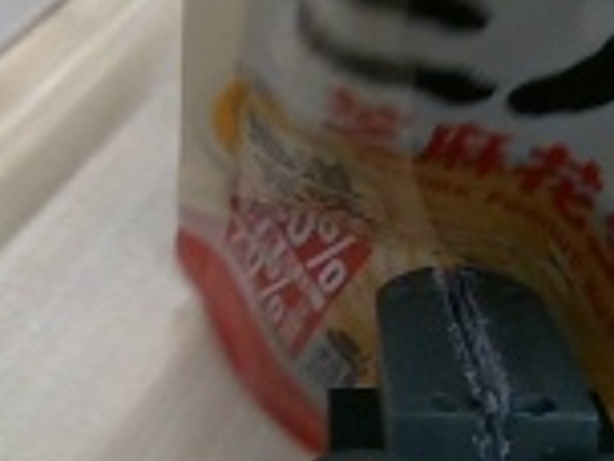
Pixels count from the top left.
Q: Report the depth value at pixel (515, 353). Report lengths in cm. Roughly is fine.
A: 8
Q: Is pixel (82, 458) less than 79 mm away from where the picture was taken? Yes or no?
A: No
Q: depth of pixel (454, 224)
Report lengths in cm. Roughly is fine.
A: 10
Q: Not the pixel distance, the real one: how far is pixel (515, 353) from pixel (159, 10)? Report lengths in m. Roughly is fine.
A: 0.15
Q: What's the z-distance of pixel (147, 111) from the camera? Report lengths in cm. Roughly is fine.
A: 19
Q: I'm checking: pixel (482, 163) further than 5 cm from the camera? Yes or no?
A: Yes
